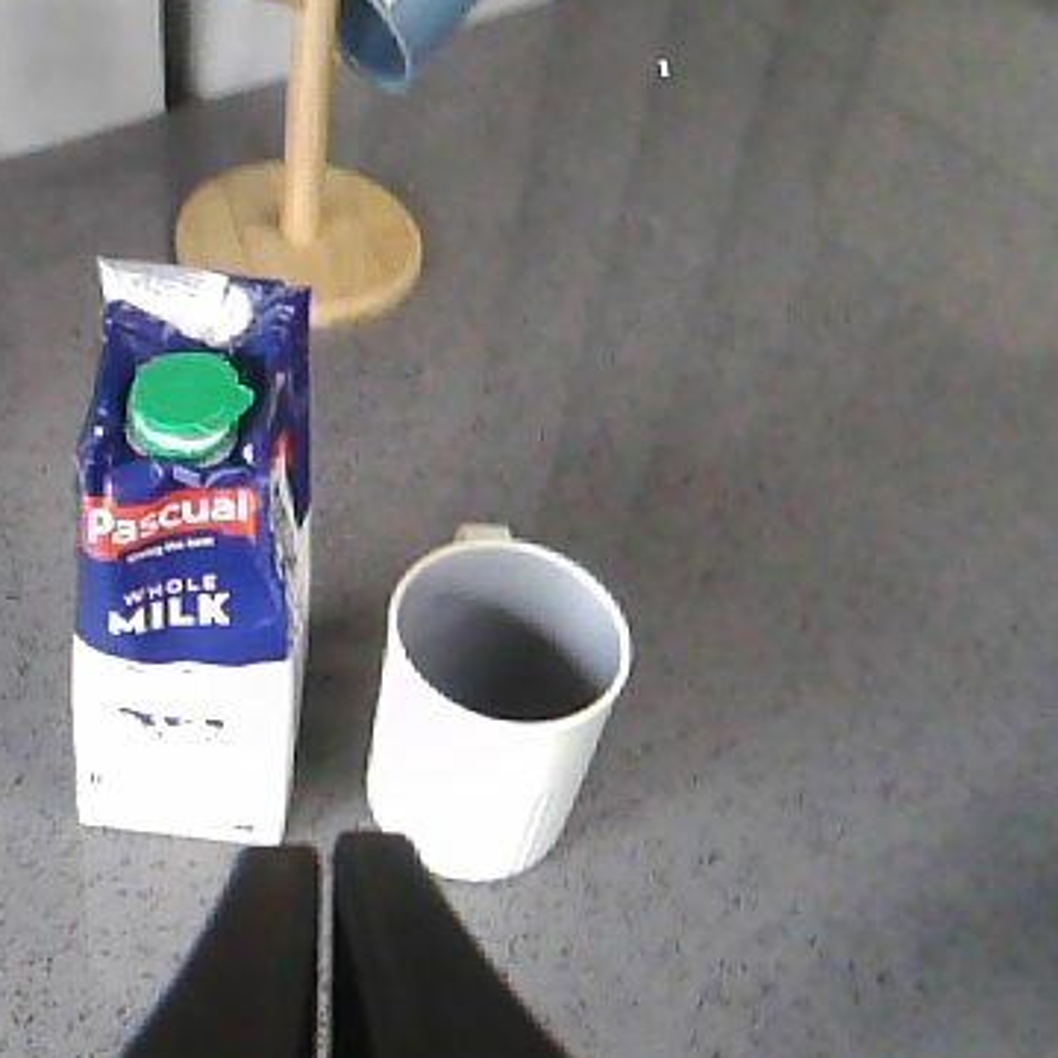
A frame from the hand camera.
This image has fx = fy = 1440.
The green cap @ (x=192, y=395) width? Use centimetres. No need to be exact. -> approximately 3 centimetres
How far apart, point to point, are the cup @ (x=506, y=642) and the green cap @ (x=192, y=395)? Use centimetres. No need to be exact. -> approximately 18 centimetres
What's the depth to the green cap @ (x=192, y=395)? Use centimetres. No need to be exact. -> approximately 40 centimetres
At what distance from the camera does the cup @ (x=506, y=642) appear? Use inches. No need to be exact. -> approximately 21 inches
